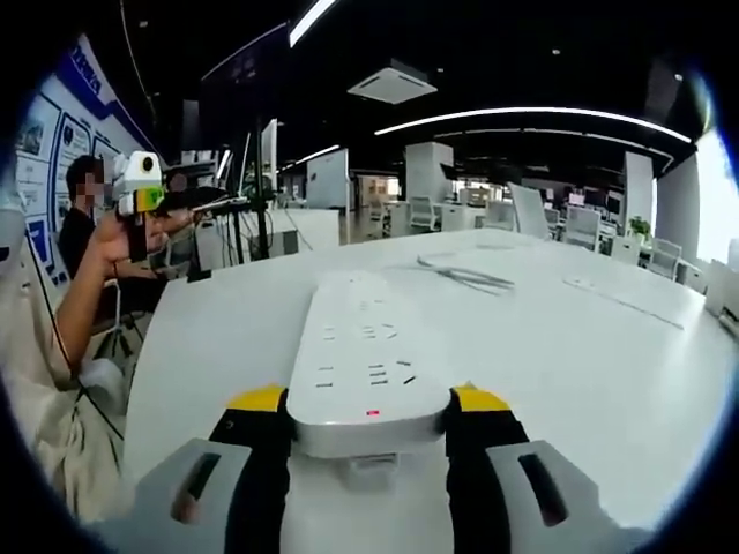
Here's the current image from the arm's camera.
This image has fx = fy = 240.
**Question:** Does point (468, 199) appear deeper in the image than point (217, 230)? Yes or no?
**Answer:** yes

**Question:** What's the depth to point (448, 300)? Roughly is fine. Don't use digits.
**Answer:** twenty-nine centimetres

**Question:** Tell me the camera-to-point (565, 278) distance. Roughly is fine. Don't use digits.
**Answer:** thirty-seven centimetres

